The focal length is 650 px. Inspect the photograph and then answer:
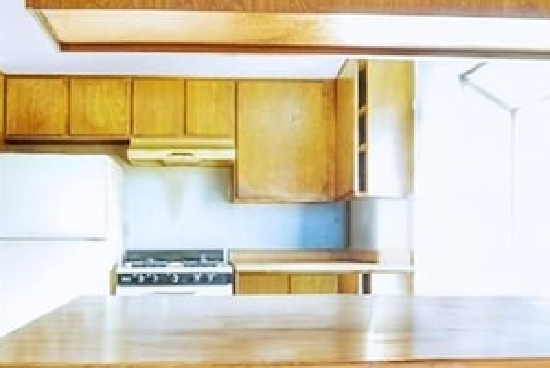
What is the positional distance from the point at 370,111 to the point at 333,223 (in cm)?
124

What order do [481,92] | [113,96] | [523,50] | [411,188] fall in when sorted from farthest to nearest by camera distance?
[113,96]
[411,188]
[481,92]
[523,50]

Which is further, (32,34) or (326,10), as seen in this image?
(32,34)

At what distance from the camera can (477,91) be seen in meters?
2.97

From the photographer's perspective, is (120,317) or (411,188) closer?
(120,317)

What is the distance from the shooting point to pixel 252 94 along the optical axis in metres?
4.46

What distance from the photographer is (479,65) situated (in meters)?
2.80

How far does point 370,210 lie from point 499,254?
125 cm

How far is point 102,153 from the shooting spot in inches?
169

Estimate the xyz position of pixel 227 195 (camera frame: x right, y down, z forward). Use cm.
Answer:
(-35, 9, 466)

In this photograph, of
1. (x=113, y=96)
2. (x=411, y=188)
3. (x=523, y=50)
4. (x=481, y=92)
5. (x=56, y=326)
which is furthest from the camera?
(x=113, y=96)

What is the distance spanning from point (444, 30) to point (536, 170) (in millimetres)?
1013

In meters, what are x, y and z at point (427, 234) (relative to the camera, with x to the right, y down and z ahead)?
(0.78, 0.27, 3.42)

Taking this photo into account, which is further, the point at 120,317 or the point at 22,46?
the point at 22,46

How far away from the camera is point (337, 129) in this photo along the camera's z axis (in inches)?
174

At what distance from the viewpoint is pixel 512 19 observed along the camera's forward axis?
4.73 ft

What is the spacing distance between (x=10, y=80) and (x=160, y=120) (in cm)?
106

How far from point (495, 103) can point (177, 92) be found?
2225mm

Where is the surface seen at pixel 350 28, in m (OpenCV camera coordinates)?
(0.16, -0.34, 1.50)

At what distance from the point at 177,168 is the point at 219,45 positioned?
10.1 feet

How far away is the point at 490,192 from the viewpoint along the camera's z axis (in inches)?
114

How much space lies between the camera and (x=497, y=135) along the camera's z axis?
2.86 m

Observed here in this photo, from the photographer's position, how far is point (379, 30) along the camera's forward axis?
1.52 m
